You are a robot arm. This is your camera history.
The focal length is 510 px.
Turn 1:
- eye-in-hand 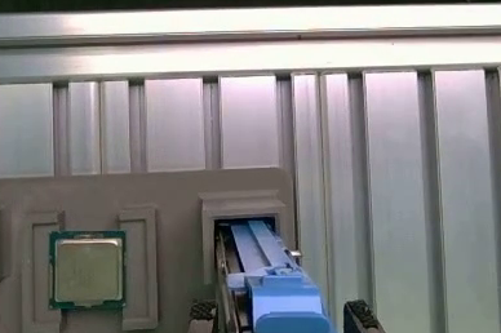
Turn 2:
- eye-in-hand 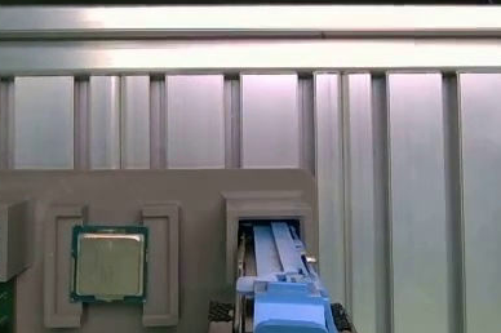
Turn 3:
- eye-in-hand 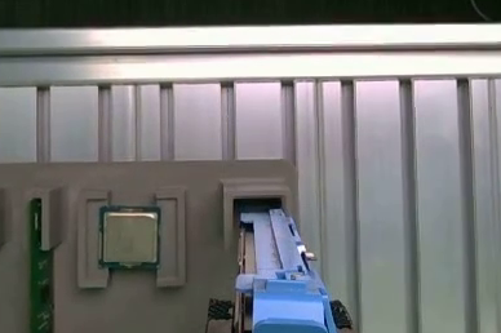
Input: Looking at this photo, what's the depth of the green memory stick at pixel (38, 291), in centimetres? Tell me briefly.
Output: Approximately 29.7 cm.
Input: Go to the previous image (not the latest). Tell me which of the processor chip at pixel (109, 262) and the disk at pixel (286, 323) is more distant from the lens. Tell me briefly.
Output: The processor chip, I'd say.
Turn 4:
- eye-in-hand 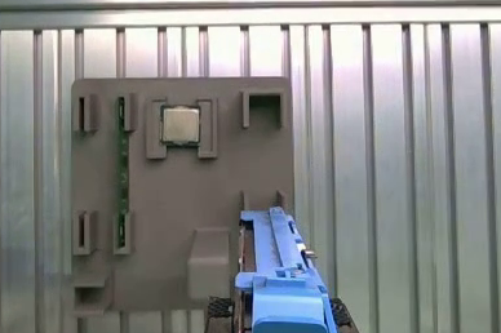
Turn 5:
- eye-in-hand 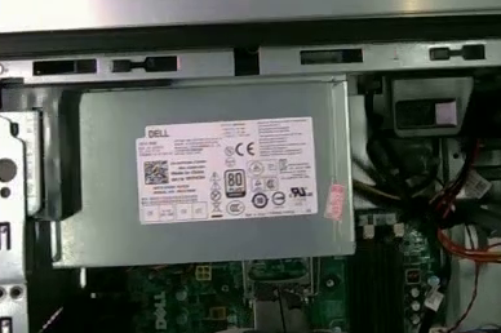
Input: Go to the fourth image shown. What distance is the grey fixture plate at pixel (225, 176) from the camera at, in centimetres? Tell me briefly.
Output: Roughly 48.0 cm.
